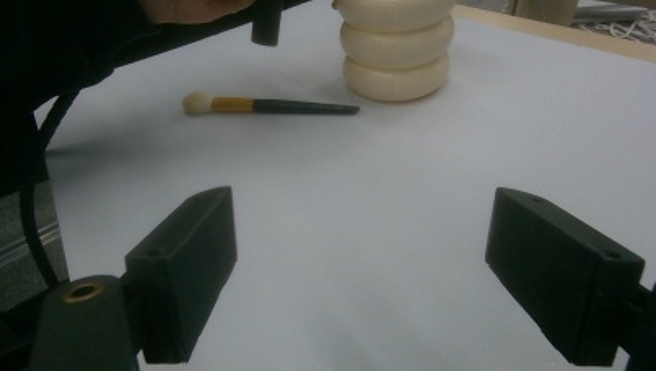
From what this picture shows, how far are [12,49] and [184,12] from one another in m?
0.114

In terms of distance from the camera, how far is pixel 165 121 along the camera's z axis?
0.349 m

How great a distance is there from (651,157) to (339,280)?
0.234 meters

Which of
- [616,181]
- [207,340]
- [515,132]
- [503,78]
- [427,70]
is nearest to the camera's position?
[207,340]

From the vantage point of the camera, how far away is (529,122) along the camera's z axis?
286mm

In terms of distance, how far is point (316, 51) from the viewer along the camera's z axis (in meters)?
0.428

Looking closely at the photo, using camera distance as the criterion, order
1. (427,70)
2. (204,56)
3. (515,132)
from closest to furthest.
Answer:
1. (515,132)
2. (427,70)
3. (204,56)

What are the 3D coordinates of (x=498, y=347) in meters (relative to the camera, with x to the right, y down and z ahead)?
(0.081, 0.077, 0.167)

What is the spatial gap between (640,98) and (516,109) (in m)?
0.100

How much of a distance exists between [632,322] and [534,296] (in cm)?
1.9

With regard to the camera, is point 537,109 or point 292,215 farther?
point 537,109

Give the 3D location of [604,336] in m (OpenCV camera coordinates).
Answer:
(0.054, 0.029, 0.069)

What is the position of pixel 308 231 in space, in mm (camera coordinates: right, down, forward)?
(-13, 30, 231)

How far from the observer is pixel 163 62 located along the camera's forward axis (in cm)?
45.5

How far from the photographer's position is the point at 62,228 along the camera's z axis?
10.13 inches

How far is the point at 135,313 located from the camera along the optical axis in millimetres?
63

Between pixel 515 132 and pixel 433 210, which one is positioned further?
pixel 515 132

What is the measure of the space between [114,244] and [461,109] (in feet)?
0.959

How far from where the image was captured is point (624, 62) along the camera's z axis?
335 mm

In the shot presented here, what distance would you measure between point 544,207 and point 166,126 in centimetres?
33.8

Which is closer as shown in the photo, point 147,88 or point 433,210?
point 433,210

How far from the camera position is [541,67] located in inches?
13.60

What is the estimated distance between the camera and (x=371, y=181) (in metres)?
0.257
